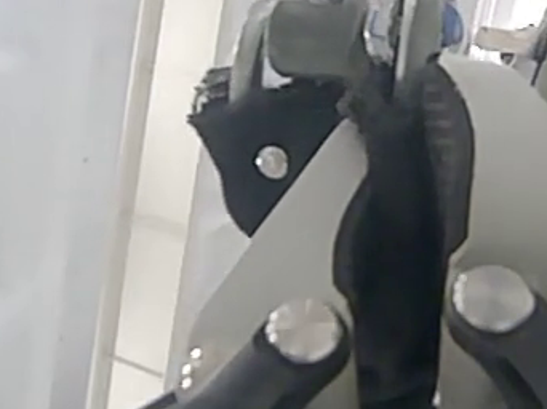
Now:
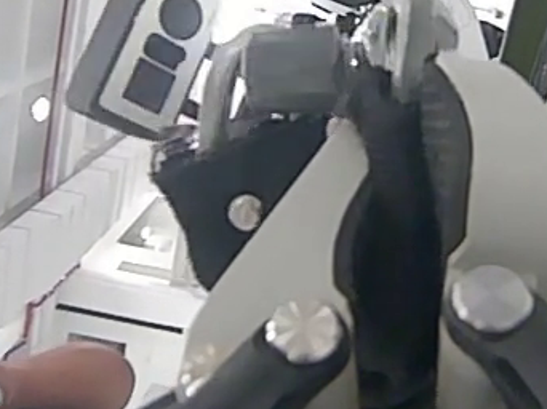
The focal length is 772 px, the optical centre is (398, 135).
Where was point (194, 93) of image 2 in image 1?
hidden
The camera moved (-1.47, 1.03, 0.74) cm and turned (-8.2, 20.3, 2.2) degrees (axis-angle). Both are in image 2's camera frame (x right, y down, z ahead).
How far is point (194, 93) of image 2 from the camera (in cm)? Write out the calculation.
Match in image 1: hidden, so can't triangulate
Estimated depth ≈ 28.6 cm
